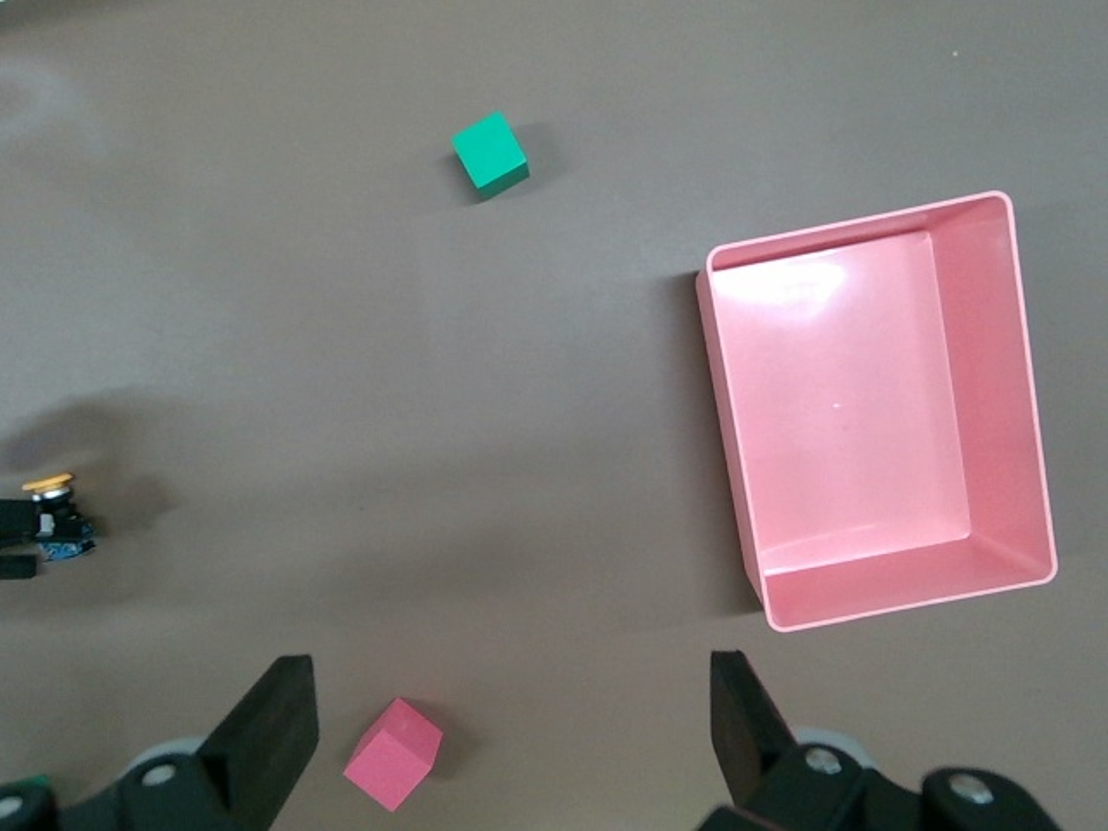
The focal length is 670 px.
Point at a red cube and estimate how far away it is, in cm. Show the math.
Pixel: (392, 755)
Opposite edges: (367, 732), (425, 778)
Span in the image = √((425 − 367)² + (778 − 732)²) = 74 px
True span ≈ 6.9 cm
Depth = focal length × true span / span in the image = 670 × 6.9 / 74 = 62.5 cm
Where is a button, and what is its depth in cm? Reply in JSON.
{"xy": [61, 520], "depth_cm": 62.1}
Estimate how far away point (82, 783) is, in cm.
68.4
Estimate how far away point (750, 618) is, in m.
0.655
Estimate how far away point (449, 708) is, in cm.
67.1
